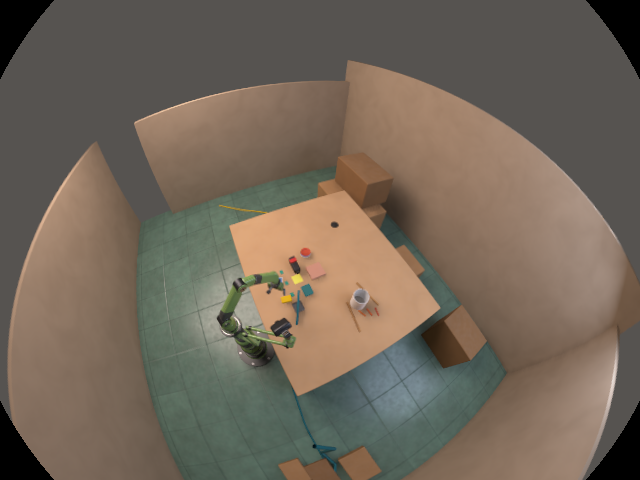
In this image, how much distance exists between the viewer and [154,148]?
2298 mm

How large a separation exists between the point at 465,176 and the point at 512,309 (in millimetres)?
1691

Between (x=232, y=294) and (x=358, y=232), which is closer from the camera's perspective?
(x=232, y=294)

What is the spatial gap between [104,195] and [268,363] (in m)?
3.178

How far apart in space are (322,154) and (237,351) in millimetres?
3626

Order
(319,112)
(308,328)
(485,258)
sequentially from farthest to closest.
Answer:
1. (319,112)
2. (485,258)
3. (308,328)

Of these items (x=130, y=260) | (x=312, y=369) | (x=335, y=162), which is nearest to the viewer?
(x=312, y=369)

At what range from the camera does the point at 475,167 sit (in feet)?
5.949

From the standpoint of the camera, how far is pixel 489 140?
1.531 metres

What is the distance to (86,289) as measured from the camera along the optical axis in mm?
1217

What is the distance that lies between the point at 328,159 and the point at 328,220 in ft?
7.634

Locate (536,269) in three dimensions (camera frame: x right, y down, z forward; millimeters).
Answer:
(2229, 304, 1406)

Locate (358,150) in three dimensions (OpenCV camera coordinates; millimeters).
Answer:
(692, -1610, 3615)

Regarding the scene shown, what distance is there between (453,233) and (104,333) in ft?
13.866

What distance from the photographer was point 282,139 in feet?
11.003

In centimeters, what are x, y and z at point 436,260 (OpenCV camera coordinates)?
(169.6, 29.8, 282.1)

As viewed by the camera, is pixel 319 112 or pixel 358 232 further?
pixel 319 112

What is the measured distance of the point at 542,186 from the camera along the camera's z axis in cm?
116.7

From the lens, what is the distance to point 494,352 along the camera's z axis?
6.703 feet

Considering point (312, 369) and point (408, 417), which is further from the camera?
point (408, 417)

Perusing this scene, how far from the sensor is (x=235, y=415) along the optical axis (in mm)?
1591

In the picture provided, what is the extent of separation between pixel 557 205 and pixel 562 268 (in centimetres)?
61.8

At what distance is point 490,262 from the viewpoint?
6.473 ft
